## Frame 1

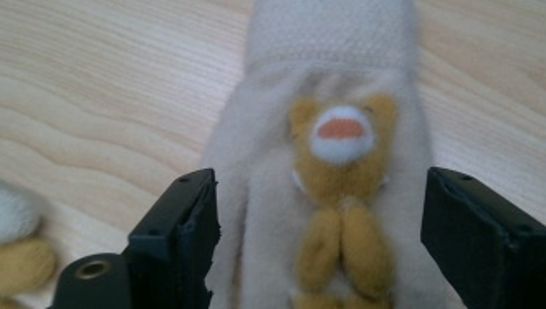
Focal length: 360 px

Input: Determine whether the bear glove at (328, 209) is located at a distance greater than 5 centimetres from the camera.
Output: yes
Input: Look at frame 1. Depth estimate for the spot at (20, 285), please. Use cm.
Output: 13.8 centimetres
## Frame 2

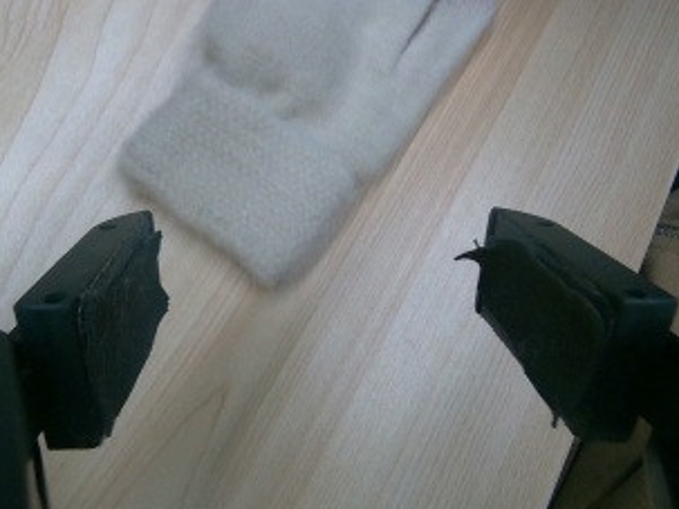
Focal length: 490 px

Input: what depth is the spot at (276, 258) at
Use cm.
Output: 16.6 centimetres
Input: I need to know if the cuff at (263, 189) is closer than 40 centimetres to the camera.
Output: yes
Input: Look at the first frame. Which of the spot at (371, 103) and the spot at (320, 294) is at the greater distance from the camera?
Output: the spot at (371, 103)
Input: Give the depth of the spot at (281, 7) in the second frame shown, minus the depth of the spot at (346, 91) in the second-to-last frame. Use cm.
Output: 2.6 centimetres
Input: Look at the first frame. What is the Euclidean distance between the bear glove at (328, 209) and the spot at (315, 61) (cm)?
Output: 6.5 centimetres
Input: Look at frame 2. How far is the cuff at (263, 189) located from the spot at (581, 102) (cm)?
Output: 15.1 centimetres
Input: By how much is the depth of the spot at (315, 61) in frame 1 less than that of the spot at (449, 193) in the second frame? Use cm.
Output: 4.8 centimetres
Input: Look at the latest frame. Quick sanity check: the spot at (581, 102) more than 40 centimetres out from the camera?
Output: no
